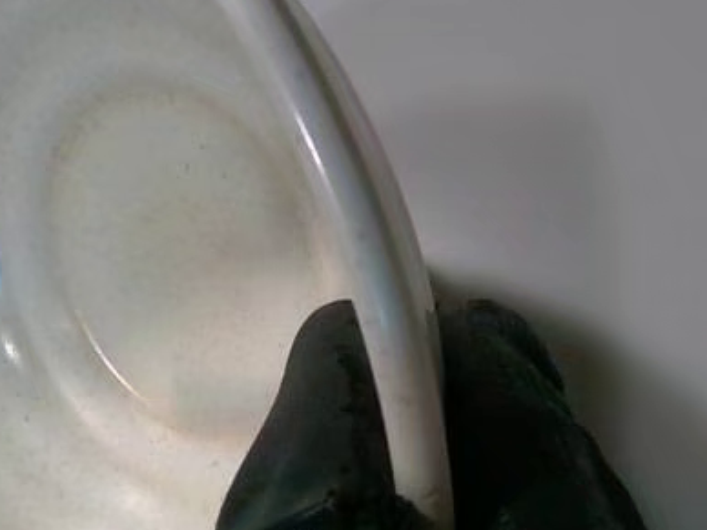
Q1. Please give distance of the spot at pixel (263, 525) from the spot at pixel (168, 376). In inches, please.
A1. about 3.7in

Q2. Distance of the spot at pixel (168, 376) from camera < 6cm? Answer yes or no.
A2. no

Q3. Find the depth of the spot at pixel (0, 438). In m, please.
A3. about 0.162m

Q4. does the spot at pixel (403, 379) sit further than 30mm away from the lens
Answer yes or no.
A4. yes

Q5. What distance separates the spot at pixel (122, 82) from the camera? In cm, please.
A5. about 12.3cm

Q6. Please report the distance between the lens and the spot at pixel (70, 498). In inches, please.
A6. about 6.3in

